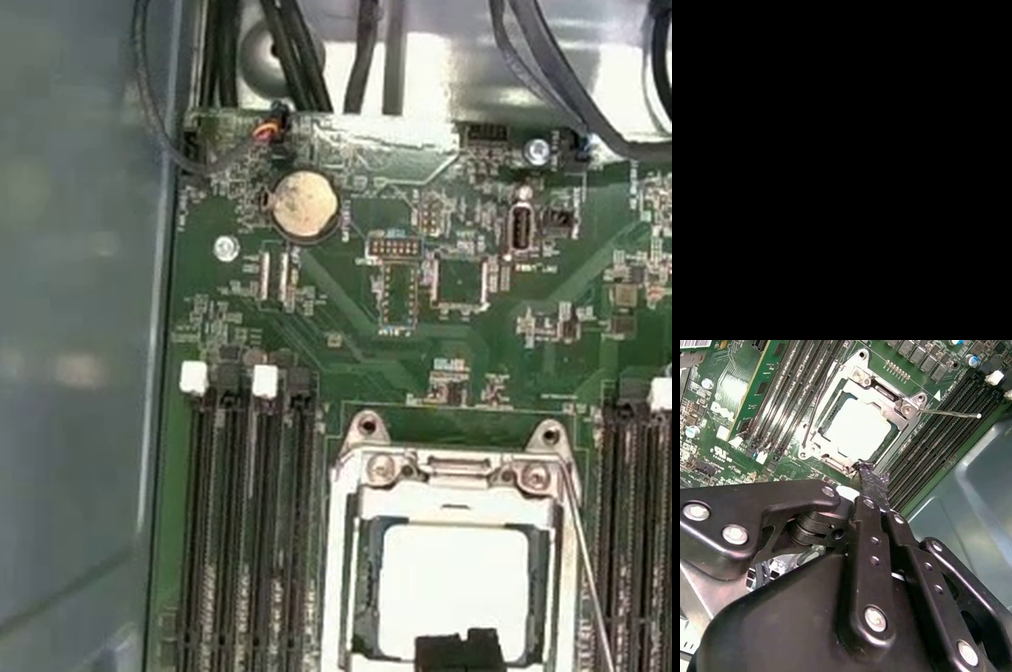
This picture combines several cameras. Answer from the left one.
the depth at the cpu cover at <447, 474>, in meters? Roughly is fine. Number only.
0.24
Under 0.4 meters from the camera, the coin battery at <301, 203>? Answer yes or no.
Yes.
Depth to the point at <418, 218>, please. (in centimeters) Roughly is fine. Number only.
26
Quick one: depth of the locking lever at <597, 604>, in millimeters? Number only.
237
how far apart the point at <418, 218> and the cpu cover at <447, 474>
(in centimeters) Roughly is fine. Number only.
8
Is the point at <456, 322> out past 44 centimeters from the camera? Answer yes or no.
No.
